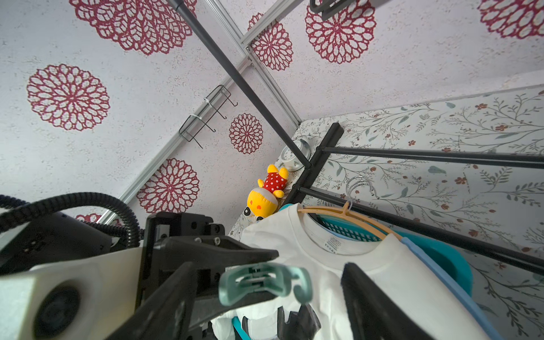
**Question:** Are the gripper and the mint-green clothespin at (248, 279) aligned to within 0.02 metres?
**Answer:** no

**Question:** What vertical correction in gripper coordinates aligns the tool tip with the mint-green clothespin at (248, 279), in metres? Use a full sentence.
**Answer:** The gripper's vertical error to the mint-green clothespin at (248, 279), expressed in its own frame, is 0.027 metres down.

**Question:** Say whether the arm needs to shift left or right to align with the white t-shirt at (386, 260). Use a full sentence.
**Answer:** To grasp the white t-shirt, the jaws have to slide right.

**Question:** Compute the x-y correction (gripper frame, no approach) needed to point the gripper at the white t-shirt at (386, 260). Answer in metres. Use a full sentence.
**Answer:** To line the gripper up with the white t-shirt at (386, 260) in its own frame, it should move 0.155 metres right and 0.131 metres down.

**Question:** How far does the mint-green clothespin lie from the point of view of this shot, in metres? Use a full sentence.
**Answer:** The estimated depth of the mint-green clothespin from the camera is 0.122 metres.

